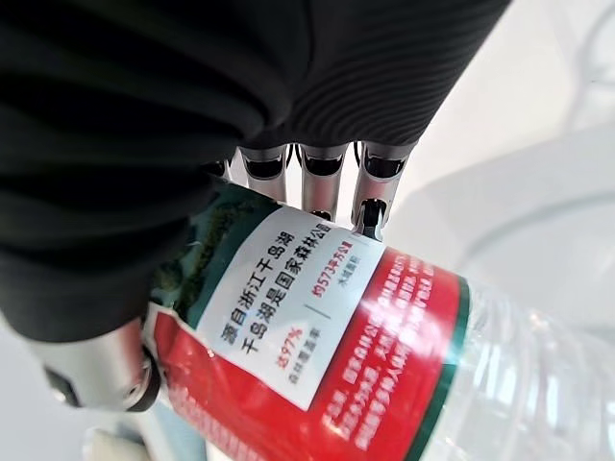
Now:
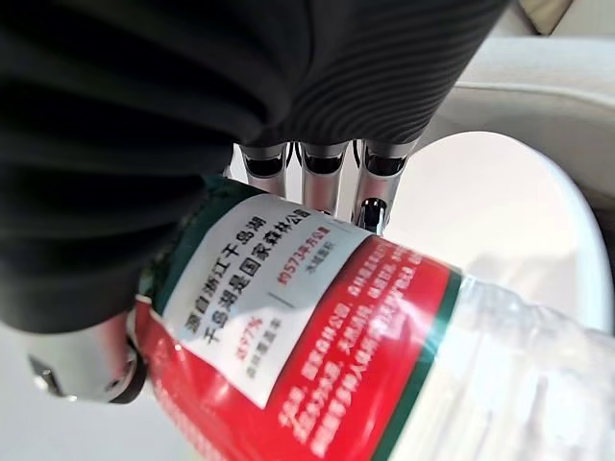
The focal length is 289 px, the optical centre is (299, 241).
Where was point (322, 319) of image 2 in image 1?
moved
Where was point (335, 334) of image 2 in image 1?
moved
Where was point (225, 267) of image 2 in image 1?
moved
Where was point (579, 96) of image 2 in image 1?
out of view
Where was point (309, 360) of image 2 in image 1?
moved
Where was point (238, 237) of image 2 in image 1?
moved
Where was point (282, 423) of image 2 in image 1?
moved
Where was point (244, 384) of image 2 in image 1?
moved
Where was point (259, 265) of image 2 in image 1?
moved
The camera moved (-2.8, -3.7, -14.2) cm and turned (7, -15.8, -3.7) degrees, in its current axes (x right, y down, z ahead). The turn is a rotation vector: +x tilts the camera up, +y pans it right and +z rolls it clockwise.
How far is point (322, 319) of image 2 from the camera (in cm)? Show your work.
Match in image 1: it moved, so can't triangulate
Depth ≈ 6.7 cm
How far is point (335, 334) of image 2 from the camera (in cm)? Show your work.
Match in image 1: it moved, so can't triangulate
Depth ≈ 6.5 cm
